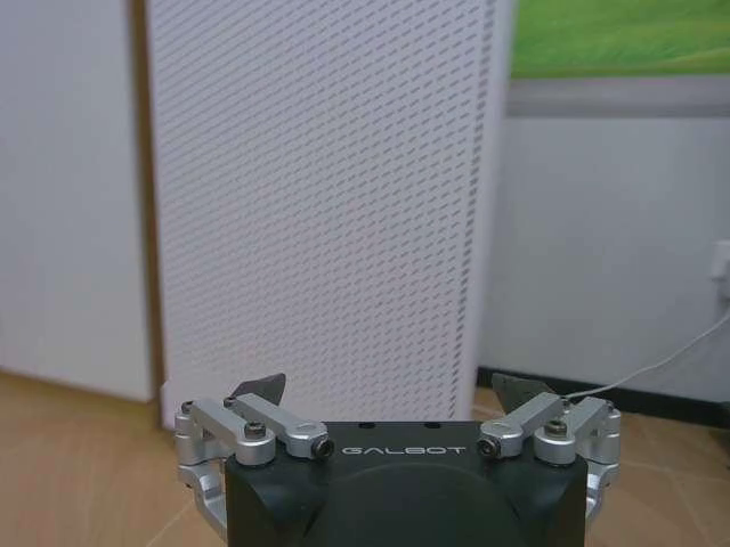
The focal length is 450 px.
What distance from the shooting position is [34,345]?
96.7 cm

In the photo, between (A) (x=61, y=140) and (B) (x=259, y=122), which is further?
(A) (x=61, y=140)

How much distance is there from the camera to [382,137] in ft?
2.086

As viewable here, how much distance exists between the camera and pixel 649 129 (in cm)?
98.9

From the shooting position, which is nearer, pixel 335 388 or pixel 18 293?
pixel 335 388

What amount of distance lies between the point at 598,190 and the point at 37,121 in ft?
3.887

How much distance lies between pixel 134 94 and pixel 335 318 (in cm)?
52.9

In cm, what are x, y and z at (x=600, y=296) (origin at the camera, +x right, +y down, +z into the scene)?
(56.5, 3.9, 108.6)

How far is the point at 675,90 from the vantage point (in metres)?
0.960

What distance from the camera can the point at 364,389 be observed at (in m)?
0.719

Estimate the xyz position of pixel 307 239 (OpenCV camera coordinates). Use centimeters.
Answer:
(-9.2, -6.3, 69.9)

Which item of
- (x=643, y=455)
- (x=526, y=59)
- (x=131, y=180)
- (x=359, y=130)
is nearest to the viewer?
(x=359, y=130)

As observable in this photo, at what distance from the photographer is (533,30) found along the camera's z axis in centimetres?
101.6

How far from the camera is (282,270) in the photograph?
2.365 ft

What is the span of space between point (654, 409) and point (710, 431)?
117mm

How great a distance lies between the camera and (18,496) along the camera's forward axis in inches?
28.89

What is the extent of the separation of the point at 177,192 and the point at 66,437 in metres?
0.562

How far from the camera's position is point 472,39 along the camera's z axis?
1.900 ft

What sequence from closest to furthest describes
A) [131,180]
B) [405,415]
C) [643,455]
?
[405,415], [131,180], [643,455]

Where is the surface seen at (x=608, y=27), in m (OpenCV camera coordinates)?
(0.526, -0.553, 0.974)

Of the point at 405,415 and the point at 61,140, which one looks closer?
the point at 405,415

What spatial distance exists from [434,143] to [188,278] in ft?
1.539

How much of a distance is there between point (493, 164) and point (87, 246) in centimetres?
76.4
